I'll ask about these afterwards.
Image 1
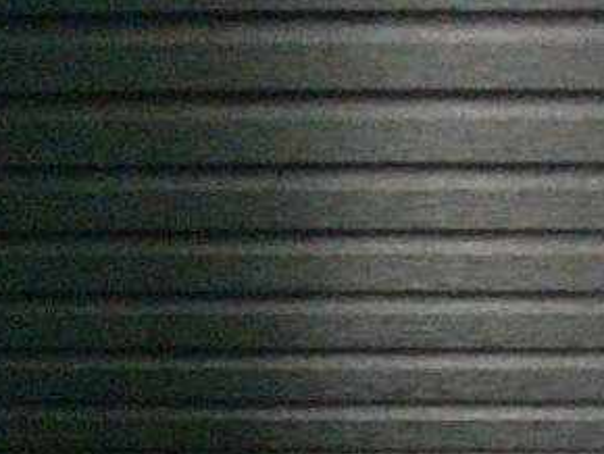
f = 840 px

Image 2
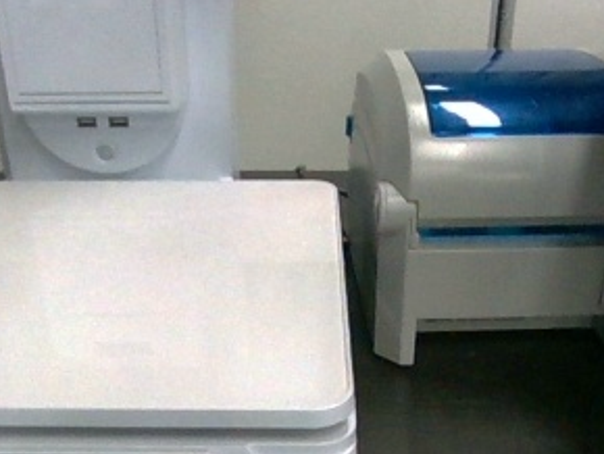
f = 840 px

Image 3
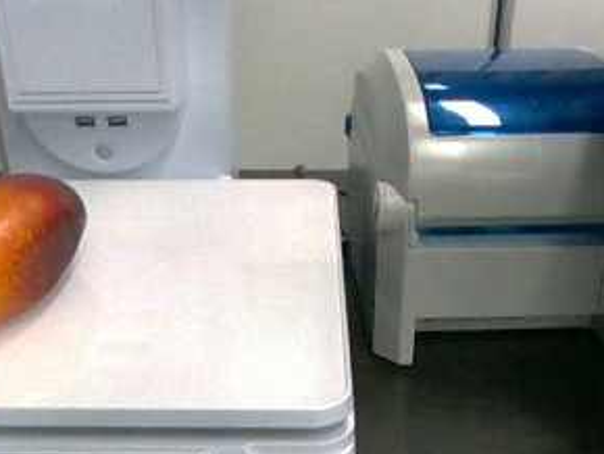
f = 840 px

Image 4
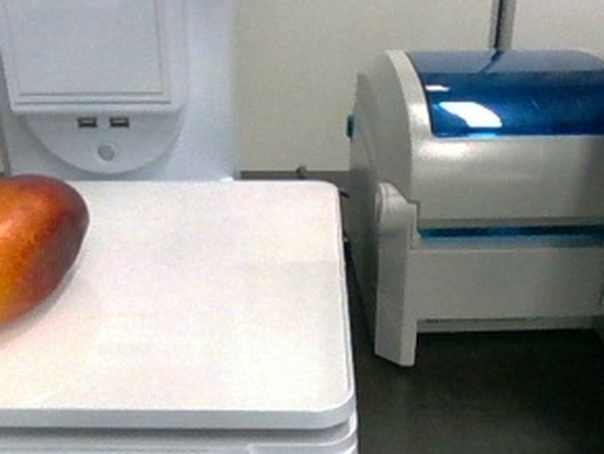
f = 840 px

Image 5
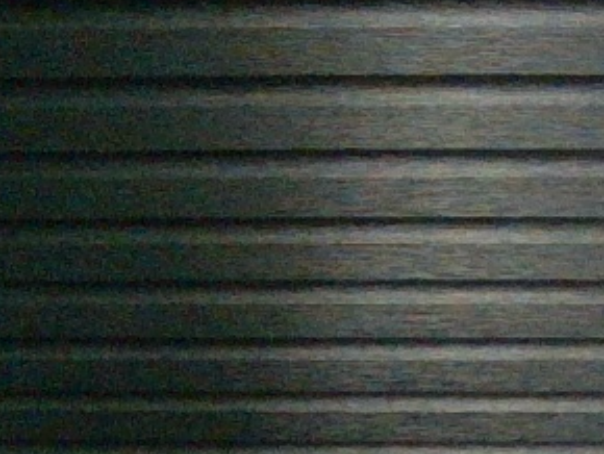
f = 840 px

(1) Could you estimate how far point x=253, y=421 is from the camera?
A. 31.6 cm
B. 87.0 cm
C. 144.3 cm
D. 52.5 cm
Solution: A.
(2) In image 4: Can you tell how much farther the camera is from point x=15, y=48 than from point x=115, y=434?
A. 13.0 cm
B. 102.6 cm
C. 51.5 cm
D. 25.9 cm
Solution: D.
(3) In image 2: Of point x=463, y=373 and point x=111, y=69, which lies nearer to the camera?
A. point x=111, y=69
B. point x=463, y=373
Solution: B.
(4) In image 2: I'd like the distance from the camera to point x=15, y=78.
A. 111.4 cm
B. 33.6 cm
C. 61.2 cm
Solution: C.
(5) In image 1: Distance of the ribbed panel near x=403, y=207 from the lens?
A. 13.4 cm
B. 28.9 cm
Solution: B.
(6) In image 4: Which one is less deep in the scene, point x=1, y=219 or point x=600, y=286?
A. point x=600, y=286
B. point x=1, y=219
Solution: B.
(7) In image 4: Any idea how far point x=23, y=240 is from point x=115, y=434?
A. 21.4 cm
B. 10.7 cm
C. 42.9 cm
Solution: B.
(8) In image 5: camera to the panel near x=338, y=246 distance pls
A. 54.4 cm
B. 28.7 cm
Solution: B.
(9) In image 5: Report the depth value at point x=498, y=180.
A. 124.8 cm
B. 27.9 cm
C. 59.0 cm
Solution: B.
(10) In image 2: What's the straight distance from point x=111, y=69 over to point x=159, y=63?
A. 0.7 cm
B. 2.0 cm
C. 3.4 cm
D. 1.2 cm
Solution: C.
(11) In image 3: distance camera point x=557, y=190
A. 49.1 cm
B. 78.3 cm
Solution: A.
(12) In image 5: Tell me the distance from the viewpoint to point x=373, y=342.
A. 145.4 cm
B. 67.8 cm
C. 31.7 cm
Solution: C.
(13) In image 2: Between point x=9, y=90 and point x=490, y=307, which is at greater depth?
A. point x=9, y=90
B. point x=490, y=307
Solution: A.
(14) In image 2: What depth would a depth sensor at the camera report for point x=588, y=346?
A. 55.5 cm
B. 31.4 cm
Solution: A.
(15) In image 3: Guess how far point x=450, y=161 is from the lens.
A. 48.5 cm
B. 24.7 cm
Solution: A.
